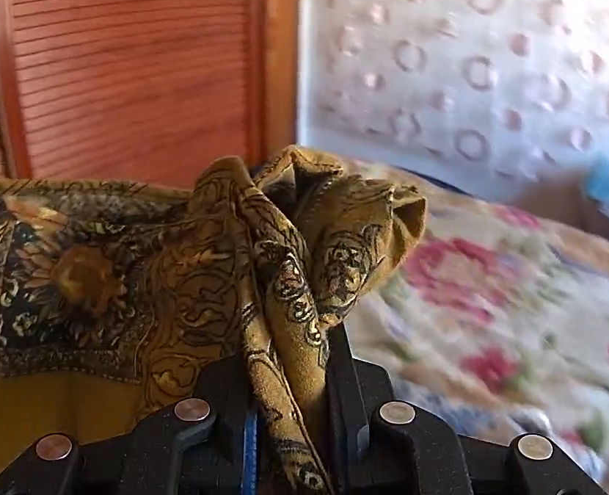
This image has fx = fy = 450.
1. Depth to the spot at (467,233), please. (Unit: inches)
42.8in
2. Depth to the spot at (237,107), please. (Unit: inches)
46.7in
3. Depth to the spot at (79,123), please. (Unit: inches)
32.1in
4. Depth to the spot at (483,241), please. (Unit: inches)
41.8in
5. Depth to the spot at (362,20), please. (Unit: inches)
73.5in
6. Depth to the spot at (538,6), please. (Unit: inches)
55.2in
